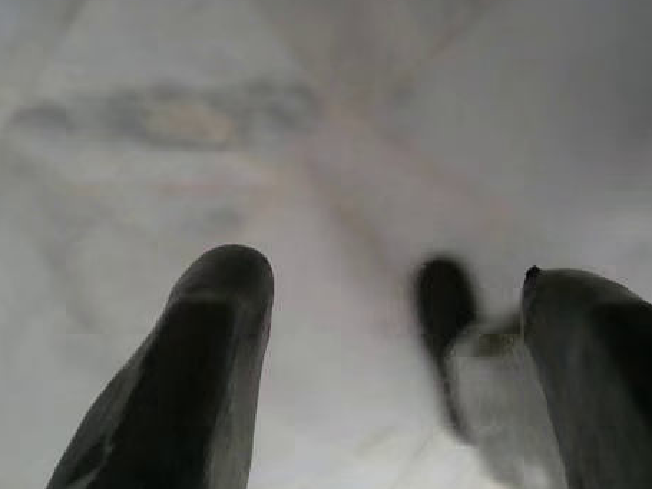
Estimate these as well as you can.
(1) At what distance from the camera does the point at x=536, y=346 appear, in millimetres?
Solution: 99 mm
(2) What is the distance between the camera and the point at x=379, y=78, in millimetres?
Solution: 645 mm
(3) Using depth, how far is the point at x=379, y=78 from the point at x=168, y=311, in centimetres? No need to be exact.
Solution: 61 cm
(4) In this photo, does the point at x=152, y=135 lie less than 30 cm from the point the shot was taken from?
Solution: no
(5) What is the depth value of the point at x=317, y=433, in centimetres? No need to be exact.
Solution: 67 cm
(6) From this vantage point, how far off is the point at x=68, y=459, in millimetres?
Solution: 64 mm
